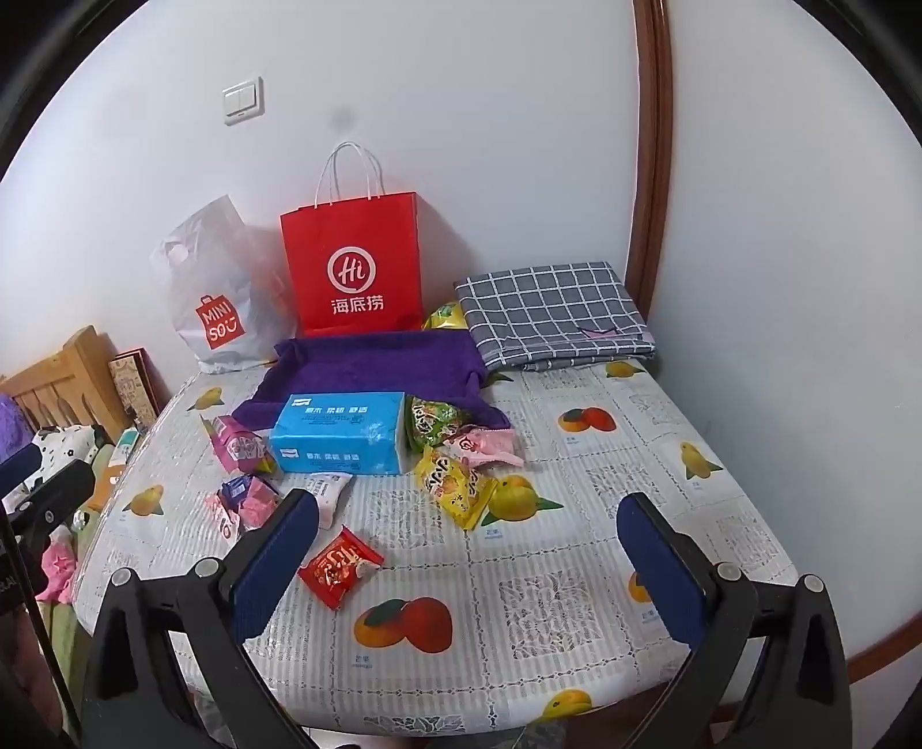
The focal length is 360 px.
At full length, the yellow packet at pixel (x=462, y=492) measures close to 8.4 centimeters.
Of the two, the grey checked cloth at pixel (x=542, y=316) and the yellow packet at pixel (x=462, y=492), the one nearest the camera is the yellow packet.
